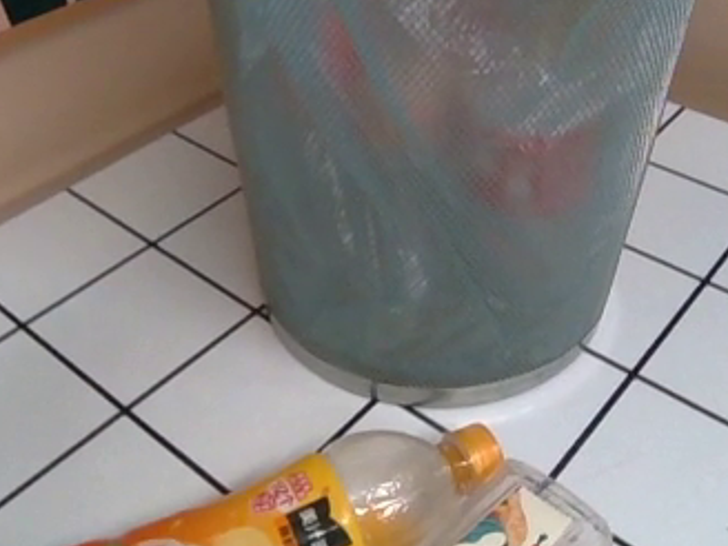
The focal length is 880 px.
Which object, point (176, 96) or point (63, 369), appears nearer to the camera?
point (63, 369)

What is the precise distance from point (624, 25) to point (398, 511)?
219 mm

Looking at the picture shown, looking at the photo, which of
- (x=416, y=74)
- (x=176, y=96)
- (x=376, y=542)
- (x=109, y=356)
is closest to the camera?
(x=416, y=74)

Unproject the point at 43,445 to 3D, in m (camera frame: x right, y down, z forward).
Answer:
(-0.168, 0.090, 0.468)

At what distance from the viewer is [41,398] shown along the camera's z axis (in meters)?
0.491

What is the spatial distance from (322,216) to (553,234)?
10.9 centimetres

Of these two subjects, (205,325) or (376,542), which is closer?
(376,542)

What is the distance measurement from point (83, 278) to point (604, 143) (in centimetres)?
34.4

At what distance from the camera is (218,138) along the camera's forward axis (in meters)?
0.684

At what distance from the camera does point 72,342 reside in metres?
0.523

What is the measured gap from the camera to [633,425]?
47.3 centimetres

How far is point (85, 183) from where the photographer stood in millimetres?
642

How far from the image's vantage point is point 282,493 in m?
0.373

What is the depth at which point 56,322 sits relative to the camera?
536 millimetres

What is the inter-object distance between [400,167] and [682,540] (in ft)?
0.727

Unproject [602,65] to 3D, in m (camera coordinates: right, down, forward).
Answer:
(0.097, -0.084, 0.350)

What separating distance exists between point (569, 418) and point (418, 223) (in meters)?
0.154

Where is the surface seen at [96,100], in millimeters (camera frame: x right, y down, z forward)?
(-208, -134, 675)

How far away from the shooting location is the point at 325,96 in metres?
0.364

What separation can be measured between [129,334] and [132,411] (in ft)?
0.195

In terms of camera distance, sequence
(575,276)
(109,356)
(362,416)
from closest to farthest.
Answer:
(575,276) < (362,416) < (109,356)

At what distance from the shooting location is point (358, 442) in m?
0.401

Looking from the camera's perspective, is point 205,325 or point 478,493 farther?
point 205,325
